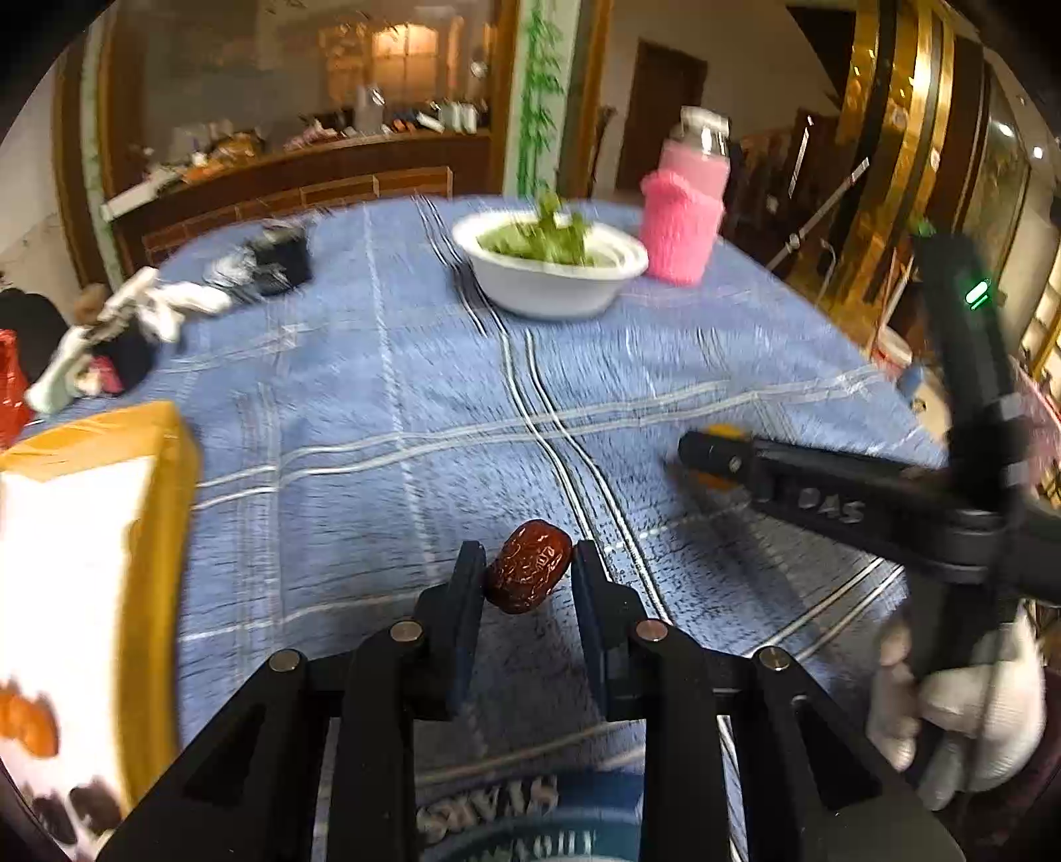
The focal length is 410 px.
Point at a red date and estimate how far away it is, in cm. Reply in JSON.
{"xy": [532, 561], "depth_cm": 11.6}
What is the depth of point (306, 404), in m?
0.205
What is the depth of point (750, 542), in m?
0.176
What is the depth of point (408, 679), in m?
0.065
